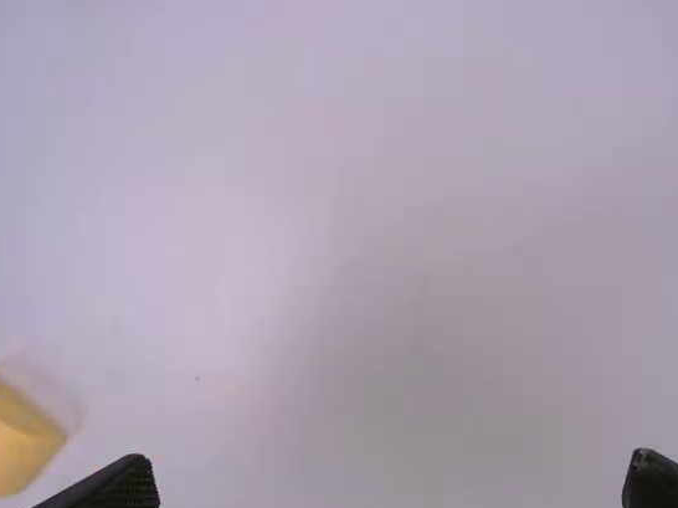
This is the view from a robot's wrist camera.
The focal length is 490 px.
[request] How far forward until the jaws are level with the yellow block? A rough figure will do.
[reply] 9 cm
[request] How far across, left or right, is the yellow block from the jaws? A rough figure will do.
[reply] left: 16 cm
